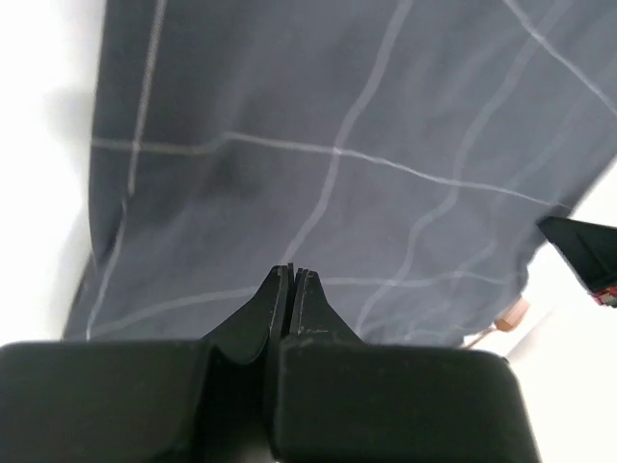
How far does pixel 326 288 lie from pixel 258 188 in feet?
0.327

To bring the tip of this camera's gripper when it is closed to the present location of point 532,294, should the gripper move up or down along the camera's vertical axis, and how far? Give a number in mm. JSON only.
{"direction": "down", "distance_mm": 73}

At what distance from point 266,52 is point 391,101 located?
0.068 meters

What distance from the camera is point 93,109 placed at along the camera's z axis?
0.368ft

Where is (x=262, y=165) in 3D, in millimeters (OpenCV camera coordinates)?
(-19, -28, 155)

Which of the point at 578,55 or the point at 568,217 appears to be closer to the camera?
the point at 578,55

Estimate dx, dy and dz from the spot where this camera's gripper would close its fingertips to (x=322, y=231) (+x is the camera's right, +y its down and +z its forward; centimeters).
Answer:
(1.3, -1.9, 5.3)

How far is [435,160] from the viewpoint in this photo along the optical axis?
21.7 centimetres

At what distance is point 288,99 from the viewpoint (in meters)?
0.144

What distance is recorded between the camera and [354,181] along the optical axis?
0.633 ft

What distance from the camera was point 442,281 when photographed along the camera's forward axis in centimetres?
32.2

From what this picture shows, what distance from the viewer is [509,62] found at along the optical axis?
0.197 m

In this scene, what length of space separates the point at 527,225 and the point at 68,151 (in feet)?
1.234

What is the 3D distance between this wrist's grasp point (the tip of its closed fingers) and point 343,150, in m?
0.065

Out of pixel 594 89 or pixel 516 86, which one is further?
pixel 594 89

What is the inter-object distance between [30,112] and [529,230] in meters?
0.400

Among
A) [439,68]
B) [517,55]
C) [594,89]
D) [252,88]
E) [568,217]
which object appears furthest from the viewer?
[568,217]

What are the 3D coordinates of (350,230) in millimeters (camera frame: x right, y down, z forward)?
(24, -3, 215)

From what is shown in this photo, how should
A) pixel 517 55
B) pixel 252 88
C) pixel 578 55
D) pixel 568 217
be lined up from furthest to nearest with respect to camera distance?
pixel 568 217, pixel 578 55, pixel 517 55, pixel 252 88

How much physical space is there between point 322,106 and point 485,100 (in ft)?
0.353

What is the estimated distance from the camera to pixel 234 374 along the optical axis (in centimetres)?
4.6

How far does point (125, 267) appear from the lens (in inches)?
5.70

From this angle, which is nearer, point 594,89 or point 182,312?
point 182,312

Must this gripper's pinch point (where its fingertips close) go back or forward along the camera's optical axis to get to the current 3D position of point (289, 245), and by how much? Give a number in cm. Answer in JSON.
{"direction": "forward", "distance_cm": 4.7}

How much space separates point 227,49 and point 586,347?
2.911 ft

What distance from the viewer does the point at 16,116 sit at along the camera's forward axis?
0.104 metres

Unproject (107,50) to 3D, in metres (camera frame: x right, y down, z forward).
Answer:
(-0.055, -0.050, 0.102)
